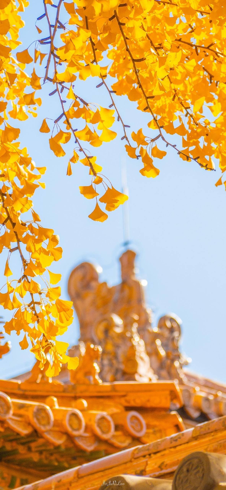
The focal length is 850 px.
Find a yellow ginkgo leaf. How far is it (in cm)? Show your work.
Location: (113, 199)
Opposite edges: (100, 201), (128, 196)
Apparent size = sqrt((128 - 100)^2 + (201 - 196)^2) = 28 px
Real size ≈ 6.0 cm
Distance from the camera = focal length * real size / apparent size = 850 * 6.0 / 28 = 182.1 cm
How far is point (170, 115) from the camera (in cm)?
192.5
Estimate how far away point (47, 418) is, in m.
2.487
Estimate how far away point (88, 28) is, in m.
1.736
